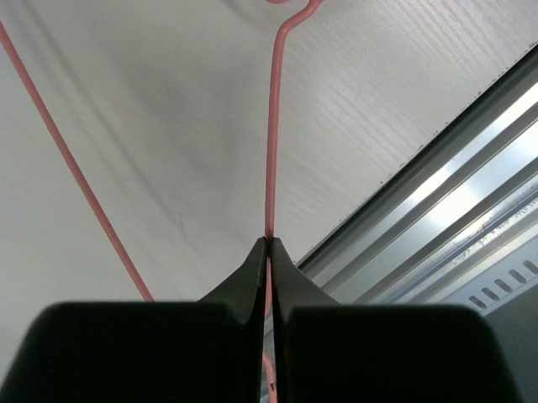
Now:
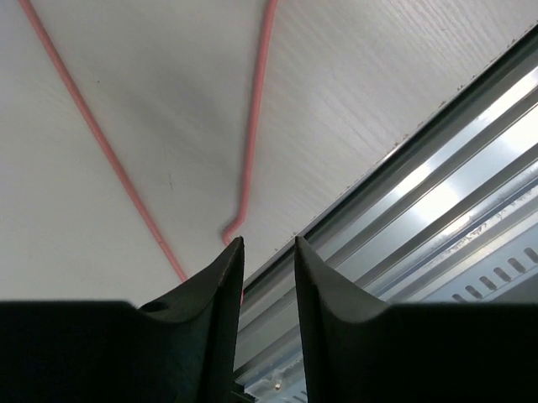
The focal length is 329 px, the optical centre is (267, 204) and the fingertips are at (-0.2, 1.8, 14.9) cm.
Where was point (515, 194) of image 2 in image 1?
[521, 203]
